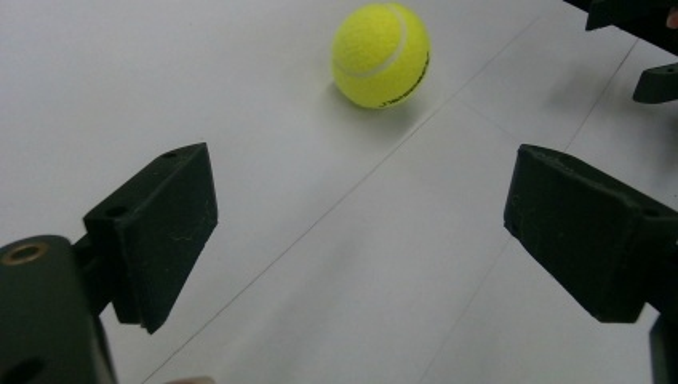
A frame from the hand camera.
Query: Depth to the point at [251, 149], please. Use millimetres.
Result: 218
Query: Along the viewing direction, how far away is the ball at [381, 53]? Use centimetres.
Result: 20.4
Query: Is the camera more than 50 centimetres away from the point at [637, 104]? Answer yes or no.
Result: No
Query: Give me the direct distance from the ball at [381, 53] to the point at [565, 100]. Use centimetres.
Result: 19.9
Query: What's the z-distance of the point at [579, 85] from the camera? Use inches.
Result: 12.5
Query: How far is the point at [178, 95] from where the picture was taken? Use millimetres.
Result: 231
